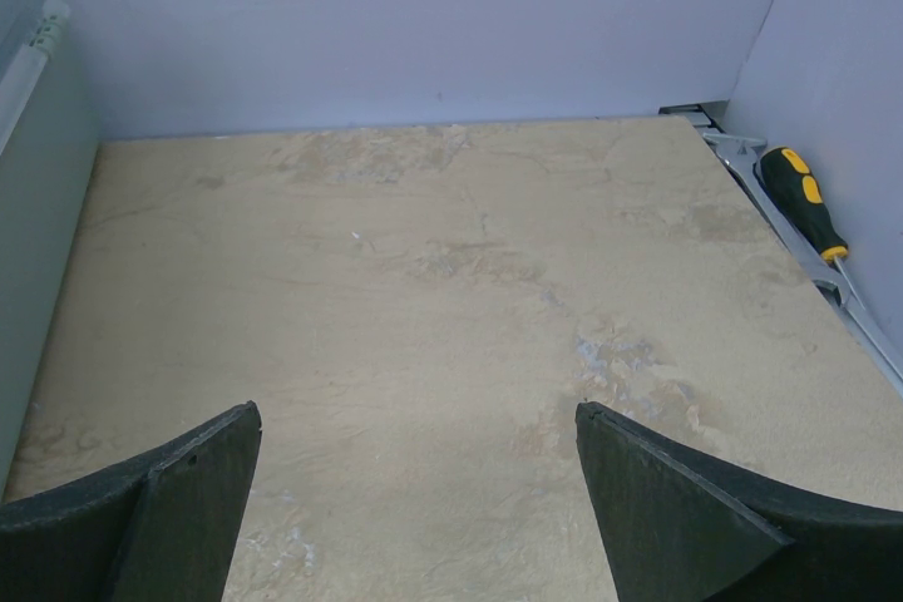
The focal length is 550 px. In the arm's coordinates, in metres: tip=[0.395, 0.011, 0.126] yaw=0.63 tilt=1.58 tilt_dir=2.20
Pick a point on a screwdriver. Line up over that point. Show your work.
Screwdriver: at (785, 178)
Going straight down, the gripper lands at: (431, 556)
Offset right in the picture ≈ 0.273 m
Offset up in the picture ≈ 0.270 m
Picture right, in the arm's axes = (cos(yaw), sin(yaw)) = (cos(0.63), sin(0.63)) = (0.808, 0.589)
Picture up, in the arm's axes = (-sin(yaw), cos(yaw)) = (-0.589, 0.808)
Move = offset right × picture right + offset up × picture up = 0.273 × (0.808, 0.589) + 0.270 × (-0.589, 0.808) = (0.062, 0.379) m
Goal = tip + move = (0.395, 0.011) + (0.062, 0.379) = (0.457, 0.390) m
Length of the move = √(0.062² + 0.379²) = 0.384 m
Already lined up (within 0.02 m)? 0.384 ≥ 0.02, so no
